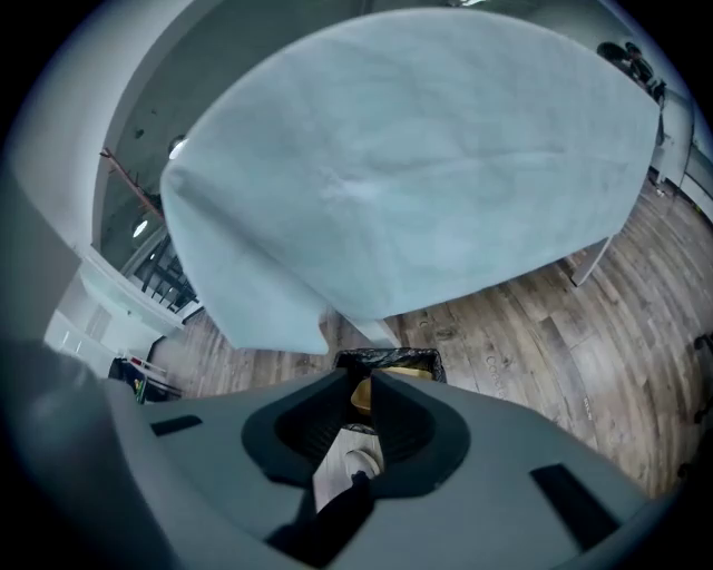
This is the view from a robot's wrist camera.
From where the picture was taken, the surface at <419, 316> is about 70.4 cm away.
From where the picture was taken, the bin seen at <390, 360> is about 38.2 cm away.
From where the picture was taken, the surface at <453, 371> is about 52.4 cm away.
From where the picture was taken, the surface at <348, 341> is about 76.6 cm away.
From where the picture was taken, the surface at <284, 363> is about 83.2 cm away.
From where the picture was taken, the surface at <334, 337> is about 80.3 cm away.
